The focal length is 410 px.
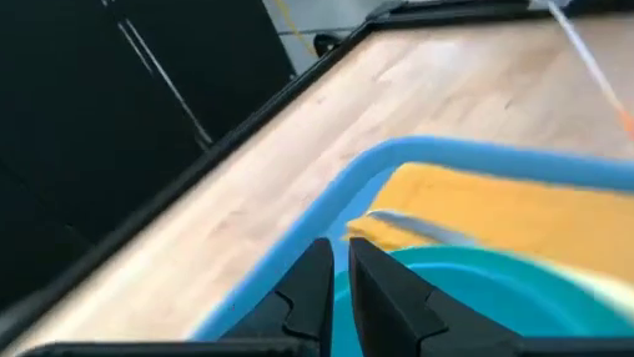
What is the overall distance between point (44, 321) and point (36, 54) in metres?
1.786

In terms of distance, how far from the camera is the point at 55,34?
1.822m

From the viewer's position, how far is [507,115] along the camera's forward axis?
0.440 metres

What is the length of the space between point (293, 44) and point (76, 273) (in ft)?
10.712

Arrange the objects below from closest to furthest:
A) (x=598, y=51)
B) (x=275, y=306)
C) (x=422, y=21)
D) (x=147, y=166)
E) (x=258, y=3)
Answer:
1. (x=275, y=306)
2. (x=598, y=51)
3. (x=422, y=21)
4. (x=147, y=166)
5. (x=258, y=3)

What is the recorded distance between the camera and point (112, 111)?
205.5 cm

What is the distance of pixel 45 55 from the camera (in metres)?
1.809

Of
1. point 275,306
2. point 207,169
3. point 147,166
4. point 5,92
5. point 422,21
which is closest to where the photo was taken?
point 275,306

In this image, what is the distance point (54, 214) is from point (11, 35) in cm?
86.7

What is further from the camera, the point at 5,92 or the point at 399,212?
the point at 5,92

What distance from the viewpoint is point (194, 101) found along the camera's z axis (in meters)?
2.364

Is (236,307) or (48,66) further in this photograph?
(48,66)

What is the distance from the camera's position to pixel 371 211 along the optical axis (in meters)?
0.392

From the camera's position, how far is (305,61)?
3097 millimetres

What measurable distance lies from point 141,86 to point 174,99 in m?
0.195

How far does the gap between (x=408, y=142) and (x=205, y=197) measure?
0.280 meters

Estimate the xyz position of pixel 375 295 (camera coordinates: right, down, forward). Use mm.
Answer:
(11, 23, 80)

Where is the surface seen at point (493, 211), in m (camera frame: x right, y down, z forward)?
(0.147, 0.028, 0.344)

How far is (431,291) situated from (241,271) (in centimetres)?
36.1

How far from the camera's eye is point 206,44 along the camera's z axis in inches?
93.25

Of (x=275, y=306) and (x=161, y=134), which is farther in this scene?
(x=161, y=134)

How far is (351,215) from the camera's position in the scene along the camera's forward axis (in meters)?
0.410

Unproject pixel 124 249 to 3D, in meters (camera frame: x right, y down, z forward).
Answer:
(-0.257, 0.094, 0.525)
